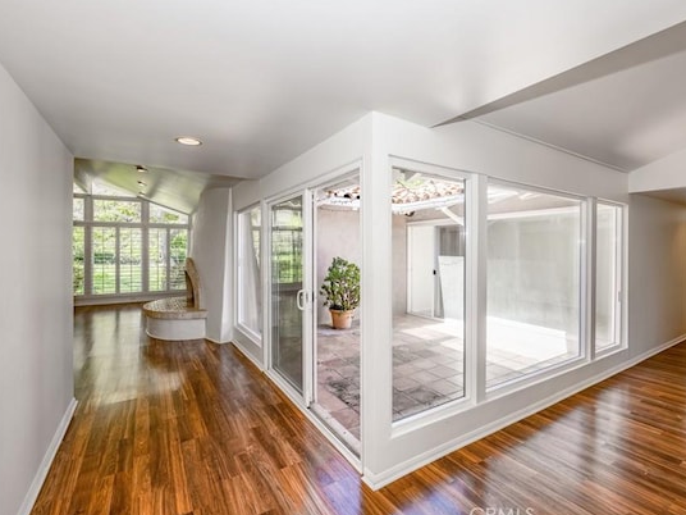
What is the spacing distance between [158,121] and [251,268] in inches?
112

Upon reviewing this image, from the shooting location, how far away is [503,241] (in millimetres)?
3286

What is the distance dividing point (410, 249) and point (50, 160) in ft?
15.3

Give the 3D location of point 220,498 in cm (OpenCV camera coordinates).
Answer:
(-70, 140, 199)

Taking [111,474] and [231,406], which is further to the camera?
[231,406]

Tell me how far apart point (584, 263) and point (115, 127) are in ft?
14.4

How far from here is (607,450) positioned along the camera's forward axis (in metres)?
2.31

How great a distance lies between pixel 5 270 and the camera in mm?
1704

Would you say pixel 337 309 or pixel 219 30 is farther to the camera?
pixel 337 309

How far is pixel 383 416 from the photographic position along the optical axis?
6.84 feet

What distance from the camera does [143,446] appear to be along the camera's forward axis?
8.36 feet

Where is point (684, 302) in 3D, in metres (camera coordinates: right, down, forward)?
(5.36, 0.71, 4.87)

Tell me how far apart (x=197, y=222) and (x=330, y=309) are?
3083 mm

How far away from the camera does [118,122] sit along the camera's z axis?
2.30m

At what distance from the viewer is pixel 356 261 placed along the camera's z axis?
21.4 feet

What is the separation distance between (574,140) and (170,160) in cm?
382

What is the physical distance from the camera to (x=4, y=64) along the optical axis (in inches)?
62.9

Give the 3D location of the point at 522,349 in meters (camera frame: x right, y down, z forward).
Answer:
(1.89, 0.96, 3.36)

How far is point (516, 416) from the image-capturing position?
108 inches

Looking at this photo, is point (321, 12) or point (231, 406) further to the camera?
point (231, 406)

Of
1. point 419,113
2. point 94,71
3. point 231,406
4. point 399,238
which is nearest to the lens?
point 94,71

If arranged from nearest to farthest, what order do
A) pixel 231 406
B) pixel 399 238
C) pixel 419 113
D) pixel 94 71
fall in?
pixel 94 71 → pixel 419 113 → pixel 231 406 → pixel 399 238

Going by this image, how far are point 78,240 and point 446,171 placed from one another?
399 inches
